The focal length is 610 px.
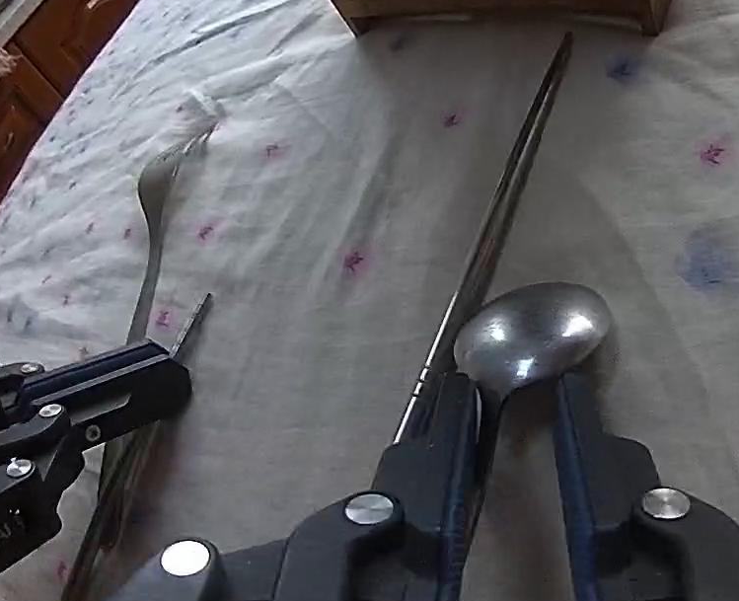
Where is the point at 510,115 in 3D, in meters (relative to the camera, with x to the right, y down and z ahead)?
(0.042, -0.057, 0.177)

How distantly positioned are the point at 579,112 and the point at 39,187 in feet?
1.176

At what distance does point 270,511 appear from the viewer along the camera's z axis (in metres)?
0.152

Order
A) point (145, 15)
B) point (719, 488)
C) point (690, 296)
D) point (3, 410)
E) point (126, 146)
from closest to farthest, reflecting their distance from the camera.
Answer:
point (719, 488) → point (690, 296) → point (3, 410) → point (126, 146) → point (145, 15)

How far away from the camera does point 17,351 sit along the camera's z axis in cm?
27.4

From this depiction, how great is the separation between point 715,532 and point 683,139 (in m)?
0.114

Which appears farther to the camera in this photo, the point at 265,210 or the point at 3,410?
the point at 265,210

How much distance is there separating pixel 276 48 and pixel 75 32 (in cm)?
97.0

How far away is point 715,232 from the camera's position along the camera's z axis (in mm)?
125

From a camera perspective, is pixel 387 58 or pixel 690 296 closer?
pixel 690 296

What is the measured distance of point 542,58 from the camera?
18.4 cm

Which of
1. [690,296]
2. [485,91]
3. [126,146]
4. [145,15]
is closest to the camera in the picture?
[690,296]

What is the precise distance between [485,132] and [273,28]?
0.176 m

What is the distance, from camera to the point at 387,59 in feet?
0.749

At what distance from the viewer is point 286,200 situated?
0.696 ft

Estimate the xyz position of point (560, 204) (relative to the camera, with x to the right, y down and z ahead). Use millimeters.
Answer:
(50, -25, 152)

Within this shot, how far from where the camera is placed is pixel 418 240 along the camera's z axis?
0.171m

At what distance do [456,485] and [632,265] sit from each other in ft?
0.247

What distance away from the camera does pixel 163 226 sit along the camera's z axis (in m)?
0.246

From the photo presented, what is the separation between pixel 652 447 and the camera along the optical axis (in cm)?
11.1

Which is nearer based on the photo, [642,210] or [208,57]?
[642,210]

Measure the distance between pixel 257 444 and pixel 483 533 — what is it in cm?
7.0

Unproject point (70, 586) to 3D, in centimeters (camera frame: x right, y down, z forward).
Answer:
(-10.9, 10.0, 17.8)
